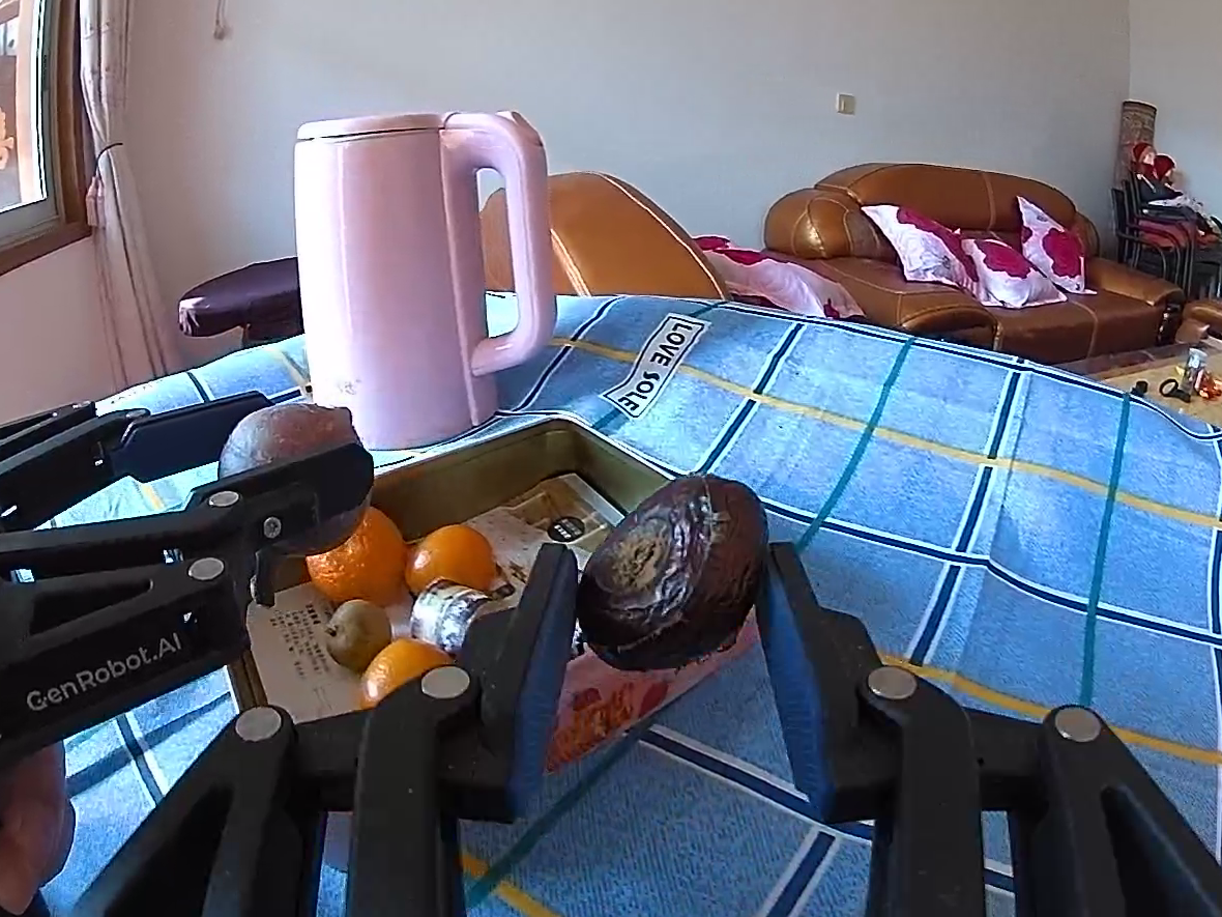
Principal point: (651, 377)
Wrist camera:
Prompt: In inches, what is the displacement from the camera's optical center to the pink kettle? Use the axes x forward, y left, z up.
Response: (14.2, 6.5, 3.0)

